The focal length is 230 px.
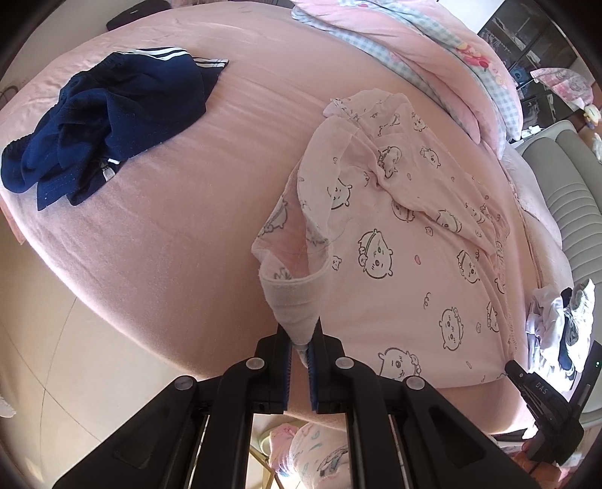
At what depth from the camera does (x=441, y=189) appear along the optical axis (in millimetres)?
254

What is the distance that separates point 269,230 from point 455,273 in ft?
0.646

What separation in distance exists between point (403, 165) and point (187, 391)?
0.945ft

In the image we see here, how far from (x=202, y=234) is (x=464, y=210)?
0.308 meters

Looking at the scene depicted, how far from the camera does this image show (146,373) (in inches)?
17.62

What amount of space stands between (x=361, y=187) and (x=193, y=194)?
5.71 inches

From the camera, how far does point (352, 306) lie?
157mm

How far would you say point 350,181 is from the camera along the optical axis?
0.199 metres

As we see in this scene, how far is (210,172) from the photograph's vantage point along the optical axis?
173 millimetres

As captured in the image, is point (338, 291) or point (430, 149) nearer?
point (338, 291)

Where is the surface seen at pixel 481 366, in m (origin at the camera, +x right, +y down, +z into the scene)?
(0.202, 0.120, 0.174)

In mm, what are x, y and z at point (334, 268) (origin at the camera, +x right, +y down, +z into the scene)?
(26, 8, 163)

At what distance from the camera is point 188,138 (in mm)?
180

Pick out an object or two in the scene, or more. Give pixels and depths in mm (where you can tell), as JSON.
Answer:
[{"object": "pink bed", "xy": [170, 233], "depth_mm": 144}, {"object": "crumpled navy garment", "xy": [102, 112]}]

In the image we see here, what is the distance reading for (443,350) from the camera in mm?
166

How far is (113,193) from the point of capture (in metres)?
0.136

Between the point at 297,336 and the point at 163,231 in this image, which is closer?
the point at 297,336
